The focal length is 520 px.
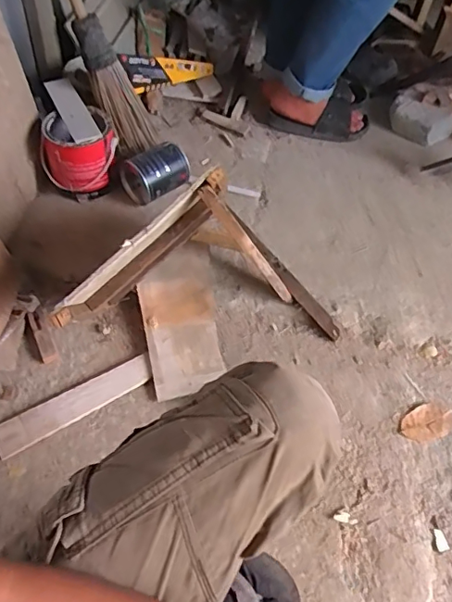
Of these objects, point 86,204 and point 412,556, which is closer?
point 412,556

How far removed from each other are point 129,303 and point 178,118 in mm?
640

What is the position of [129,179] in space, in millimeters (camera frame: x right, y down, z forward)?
(-227, -284, 1199)

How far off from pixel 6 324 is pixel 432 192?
40.66 inches

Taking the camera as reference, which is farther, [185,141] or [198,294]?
[185,141]

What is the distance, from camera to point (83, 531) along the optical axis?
0.416 metres

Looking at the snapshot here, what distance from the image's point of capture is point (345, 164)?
4.385ft

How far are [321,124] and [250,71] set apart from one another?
1.134ft

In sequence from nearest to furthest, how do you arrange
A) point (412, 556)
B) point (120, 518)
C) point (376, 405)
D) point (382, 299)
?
1. point (120, 518)
2. point (412, 556)
3. point (376, 405)
4. point (382, 299)

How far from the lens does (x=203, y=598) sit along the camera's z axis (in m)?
0.439

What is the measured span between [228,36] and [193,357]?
1222mm

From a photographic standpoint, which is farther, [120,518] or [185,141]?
[185,141]

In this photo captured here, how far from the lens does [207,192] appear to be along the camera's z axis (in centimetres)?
80.7

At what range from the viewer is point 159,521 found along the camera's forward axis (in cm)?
41.7

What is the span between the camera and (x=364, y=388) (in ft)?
3.317

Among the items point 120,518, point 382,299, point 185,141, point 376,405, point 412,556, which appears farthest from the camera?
point 185,141

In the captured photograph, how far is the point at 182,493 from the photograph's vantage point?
418mm

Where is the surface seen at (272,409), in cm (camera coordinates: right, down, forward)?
(3.8, 9.1, 44.0)

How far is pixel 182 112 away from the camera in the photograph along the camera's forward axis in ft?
4.734

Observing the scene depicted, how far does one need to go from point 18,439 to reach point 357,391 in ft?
2.044

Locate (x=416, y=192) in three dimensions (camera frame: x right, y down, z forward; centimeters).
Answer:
(46.7, -26.9, 130.2)

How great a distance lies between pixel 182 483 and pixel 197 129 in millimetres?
1164

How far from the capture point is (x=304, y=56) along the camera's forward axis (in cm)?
132.6
